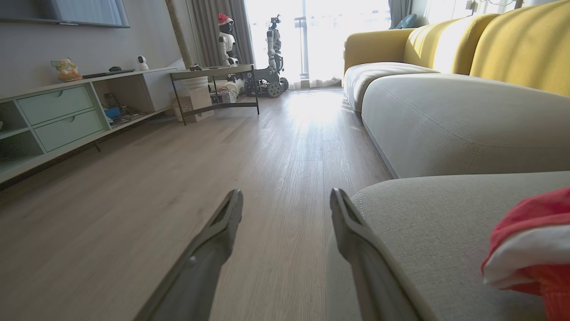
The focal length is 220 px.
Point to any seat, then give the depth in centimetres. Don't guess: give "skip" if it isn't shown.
(423,222), 23.2cm
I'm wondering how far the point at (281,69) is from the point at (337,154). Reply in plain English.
Measured point to point, the point at (337,154) and the point at (281,69) are 222.5cm apart.
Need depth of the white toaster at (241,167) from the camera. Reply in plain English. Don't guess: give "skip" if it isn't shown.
skip
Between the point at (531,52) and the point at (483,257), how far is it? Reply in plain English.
Going straight from the point at (483,257) to the point at (531,52) covers 110.8cm.
